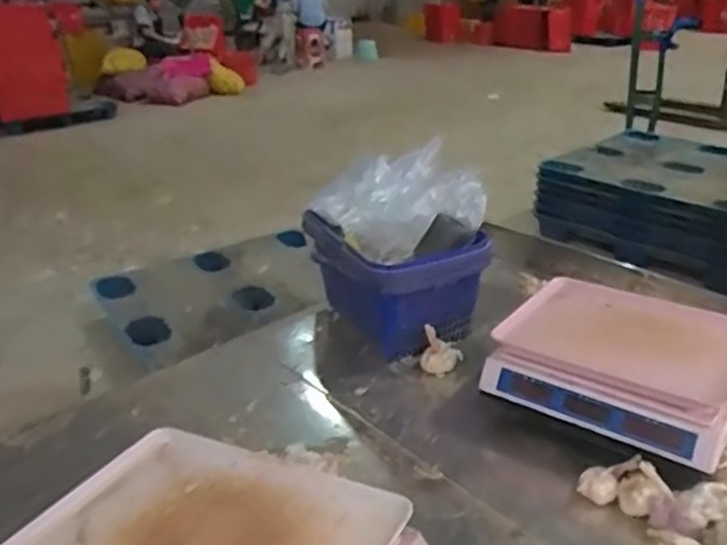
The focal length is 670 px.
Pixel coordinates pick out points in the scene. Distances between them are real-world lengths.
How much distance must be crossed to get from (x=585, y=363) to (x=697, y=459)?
0.19 metres

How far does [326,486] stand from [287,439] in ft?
0.94

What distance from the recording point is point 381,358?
3.790ft

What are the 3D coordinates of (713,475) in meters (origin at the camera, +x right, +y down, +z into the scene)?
(0.434, 0.253, 0.783)

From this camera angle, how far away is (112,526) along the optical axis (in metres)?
0.70

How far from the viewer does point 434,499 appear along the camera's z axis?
2.776 ft

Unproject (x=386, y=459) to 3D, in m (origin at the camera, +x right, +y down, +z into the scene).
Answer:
(0.033, 0.257, 0.926)

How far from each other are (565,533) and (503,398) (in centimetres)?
21.8

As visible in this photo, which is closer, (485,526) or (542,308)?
(485,526)

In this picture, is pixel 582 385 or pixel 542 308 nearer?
pixel 582 385

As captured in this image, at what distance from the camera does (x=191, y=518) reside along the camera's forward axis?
0.69 m

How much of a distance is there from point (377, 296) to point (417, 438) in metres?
0.24

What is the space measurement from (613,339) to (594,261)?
463mm

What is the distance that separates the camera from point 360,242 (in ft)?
3.78

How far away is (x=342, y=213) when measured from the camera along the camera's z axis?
130.0 cm

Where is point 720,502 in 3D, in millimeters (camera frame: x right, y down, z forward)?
(421, 273, 742)

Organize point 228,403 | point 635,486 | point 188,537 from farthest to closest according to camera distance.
1. point 228,403
2. point 635,486
3. point 188,537

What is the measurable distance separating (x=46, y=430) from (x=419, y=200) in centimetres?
68.4

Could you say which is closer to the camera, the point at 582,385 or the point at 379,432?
the point at 582,385

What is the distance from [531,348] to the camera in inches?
37.29

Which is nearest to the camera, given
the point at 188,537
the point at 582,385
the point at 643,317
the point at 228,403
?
the point at 188,537

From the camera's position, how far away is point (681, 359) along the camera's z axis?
87.4 centimetres

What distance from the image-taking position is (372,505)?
678mm
